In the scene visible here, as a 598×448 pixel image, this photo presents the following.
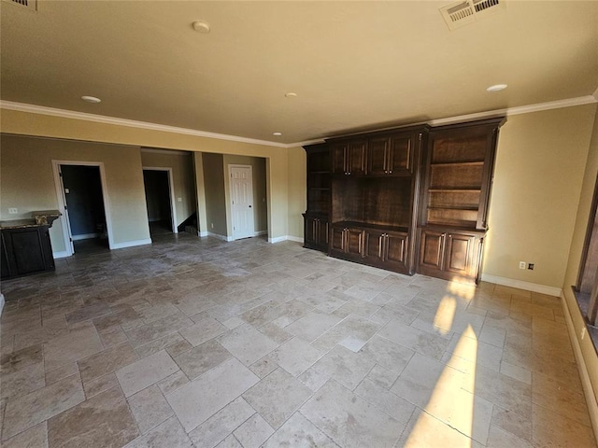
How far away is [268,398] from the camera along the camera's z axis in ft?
6.11

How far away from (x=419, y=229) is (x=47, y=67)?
197 inches

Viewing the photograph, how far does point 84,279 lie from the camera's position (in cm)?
409

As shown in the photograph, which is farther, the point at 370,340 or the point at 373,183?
the point at 373,183

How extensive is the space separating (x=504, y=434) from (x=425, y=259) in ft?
9.50

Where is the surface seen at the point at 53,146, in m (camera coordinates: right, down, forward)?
(-4.88, -1.55, 4.97)

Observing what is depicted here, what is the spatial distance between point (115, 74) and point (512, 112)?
494 centimetres

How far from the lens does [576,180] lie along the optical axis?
3225 millimetres

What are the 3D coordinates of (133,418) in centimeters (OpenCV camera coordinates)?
(-113, 132, 170)

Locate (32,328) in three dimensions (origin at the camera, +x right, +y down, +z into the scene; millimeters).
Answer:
(-2919, 1140, 2732)

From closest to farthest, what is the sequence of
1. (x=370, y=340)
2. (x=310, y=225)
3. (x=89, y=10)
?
(x=89, y=10) < (x=370, y=340) < (x=310, y=225)

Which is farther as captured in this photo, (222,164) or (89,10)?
(222,164)

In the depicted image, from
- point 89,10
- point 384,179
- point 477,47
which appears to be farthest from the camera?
point 384,179

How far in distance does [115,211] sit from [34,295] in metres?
2.79

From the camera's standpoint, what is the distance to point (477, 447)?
1.51m

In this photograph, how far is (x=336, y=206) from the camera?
5422 millimetres

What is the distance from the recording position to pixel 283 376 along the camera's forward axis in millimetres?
2070

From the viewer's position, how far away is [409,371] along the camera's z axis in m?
2.13

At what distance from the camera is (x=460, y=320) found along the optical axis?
2.90m

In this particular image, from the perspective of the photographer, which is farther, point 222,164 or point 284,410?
point 222,164

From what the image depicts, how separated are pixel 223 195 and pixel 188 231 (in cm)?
220

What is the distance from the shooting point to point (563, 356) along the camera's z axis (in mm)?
2316

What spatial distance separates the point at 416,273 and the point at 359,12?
12.9 ft
